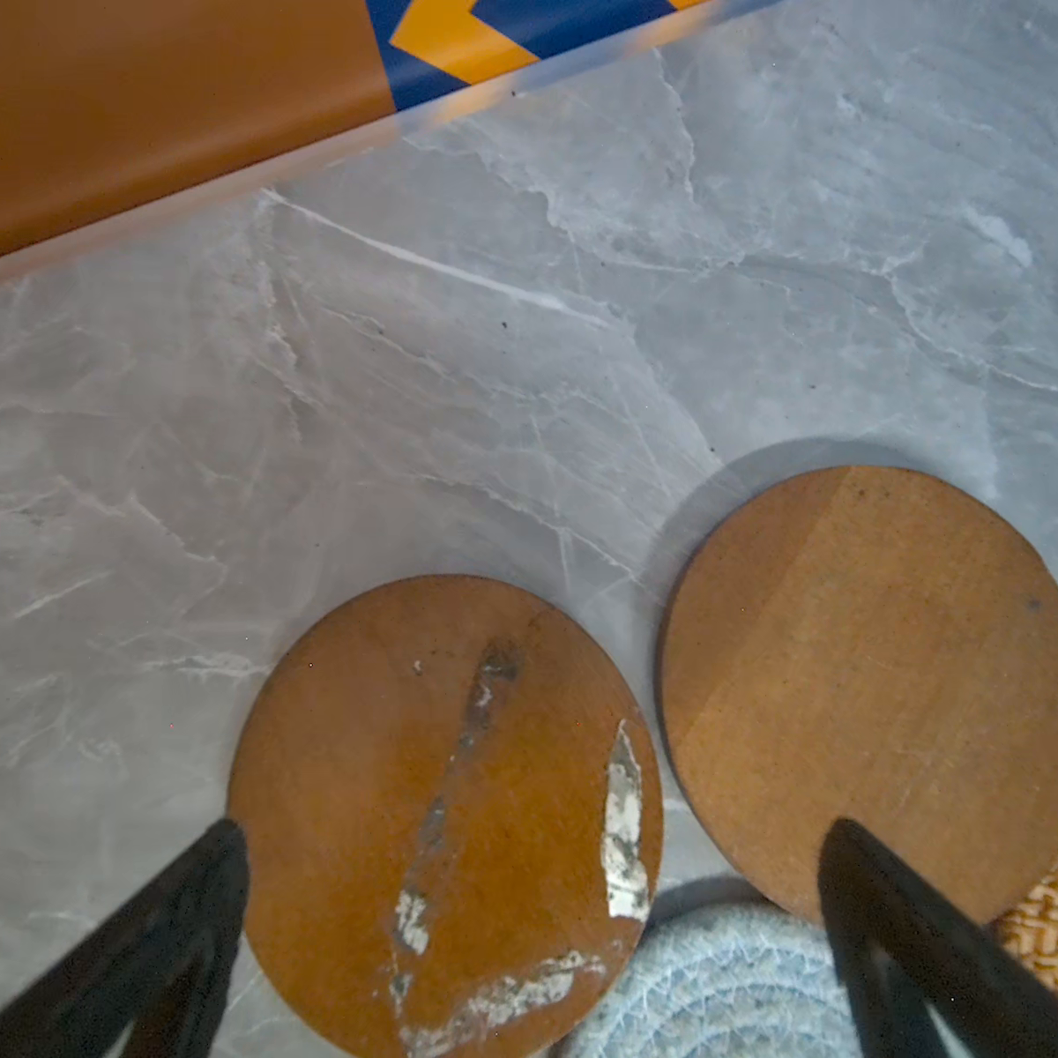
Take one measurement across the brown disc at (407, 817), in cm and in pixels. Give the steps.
Physical size ≈ 10.8 cm
Opposite edges: (232, 817), (661, 817)
Apparent size = 661 − 232 = 429 px
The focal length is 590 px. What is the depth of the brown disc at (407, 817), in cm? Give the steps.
Depth = focal length × physical size / apparent size = 590 × 10.8 / 429 = 14.9 cm
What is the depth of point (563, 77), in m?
0.20
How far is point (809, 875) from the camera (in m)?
0.15
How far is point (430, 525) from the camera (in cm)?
17.2
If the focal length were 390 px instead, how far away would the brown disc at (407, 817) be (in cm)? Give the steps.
Depth = focal length × physical size / apparent size = 390 × 10.8 / 429 = 9.8 cm
